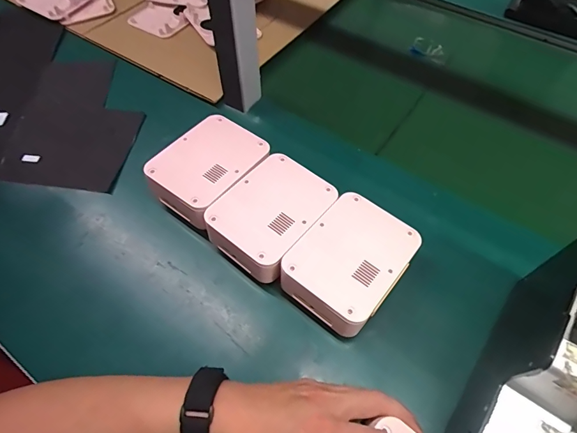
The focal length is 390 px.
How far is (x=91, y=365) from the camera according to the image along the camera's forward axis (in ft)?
1.29

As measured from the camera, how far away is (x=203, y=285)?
43.0 cm

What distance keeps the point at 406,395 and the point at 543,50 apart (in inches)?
27.29

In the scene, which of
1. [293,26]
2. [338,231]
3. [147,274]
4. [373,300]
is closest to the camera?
[373,300]

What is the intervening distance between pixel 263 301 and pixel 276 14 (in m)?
0.51

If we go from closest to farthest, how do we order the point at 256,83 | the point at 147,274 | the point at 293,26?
the point at 147,274, the point at 256,83, the point at 293,26

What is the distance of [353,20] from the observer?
0.73 metres

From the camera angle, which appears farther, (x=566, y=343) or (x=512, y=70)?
(x=512, y=70)

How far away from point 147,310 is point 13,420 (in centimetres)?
14.5

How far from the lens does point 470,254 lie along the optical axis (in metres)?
0.45

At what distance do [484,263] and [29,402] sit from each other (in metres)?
0.46

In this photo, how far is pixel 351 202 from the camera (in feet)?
1.37

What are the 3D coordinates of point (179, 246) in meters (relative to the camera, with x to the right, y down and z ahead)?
(-0.128, 0.035, 0.452)

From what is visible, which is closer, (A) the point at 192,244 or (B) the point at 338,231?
(B) the point at 338,231

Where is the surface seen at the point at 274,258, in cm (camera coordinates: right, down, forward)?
(-1.4, 4.2, 37.9)

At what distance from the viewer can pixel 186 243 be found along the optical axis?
451 millimetres

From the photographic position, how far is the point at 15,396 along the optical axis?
320 millimetres

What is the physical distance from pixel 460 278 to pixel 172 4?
2.096ft

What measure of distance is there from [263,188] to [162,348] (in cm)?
20.0

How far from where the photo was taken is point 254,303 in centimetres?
41.7

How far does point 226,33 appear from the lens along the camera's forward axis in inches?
18.01

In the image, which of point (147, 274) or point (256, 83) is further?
point (256, 83)

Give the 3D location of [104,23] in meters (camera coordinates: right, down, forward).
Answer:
(-0.318, -0.334, 0.665)
